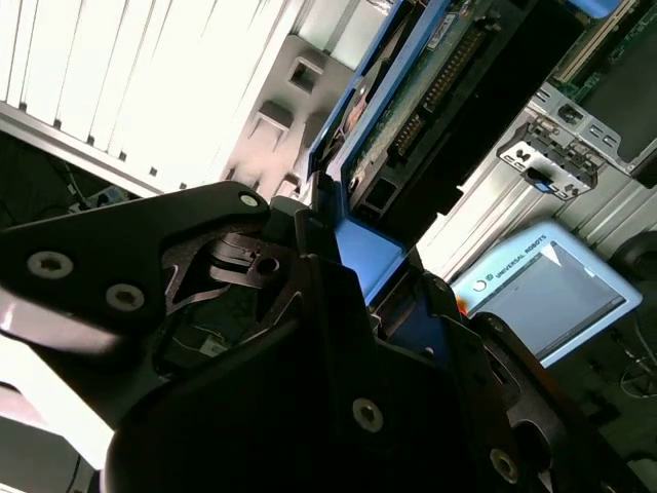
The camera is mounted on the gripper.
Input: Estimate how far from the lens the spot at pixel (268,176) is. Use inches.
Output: Approx. 19.7 in.
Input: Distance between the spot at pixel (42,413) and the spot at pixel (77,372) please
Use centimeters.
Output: Approx. 1.6 cm.
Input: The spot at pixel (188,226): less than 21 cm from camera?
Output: Yes.
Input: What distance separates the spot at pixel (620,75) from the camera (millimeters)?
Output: Approx. 404 mm.
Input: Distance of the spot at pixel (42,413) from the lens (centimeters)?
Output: Approx. 7.1 cm.
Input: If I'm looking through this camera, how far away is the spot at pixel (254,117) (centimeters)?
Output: Approx. 46.3 cm.
